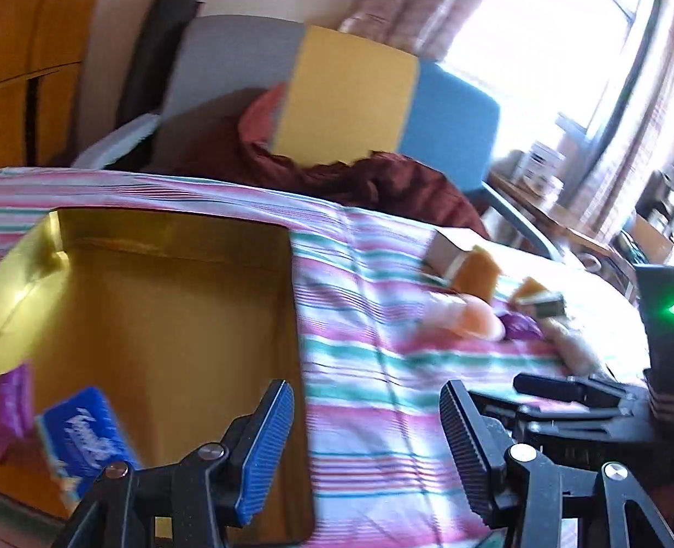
> Distance of the gold tin seen at (166, 331) from the lens?
0.245m
> Distance of point (371, 532) from the lens?
0.153m
> Distance of point (155, 485) from the lens?
0.064m
> Distance of point (556, 211) from the lens?
1.320m
> Distance of point (156, 279) from the lens?
0.289m
